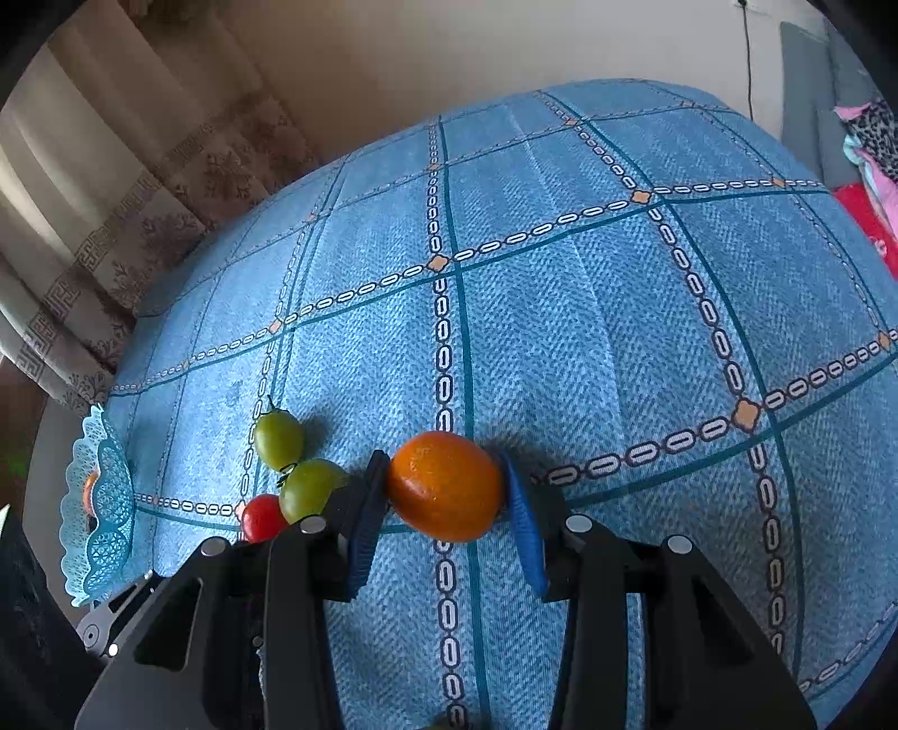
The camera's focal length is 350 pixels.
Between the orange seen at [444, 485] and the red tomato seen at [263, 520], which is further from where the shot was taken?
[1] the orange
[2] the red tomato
[2] the red tomato

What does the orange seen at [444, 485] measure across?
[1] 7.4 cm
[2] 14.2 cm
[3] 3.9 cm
[3] 3.9 cm

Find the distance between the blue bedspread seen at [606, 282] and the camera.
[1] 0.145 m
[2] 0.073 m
[1] 0.145 m

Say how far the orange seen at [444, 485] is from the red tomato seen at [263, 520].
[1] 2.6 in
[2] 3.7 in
[2] 3.7 in

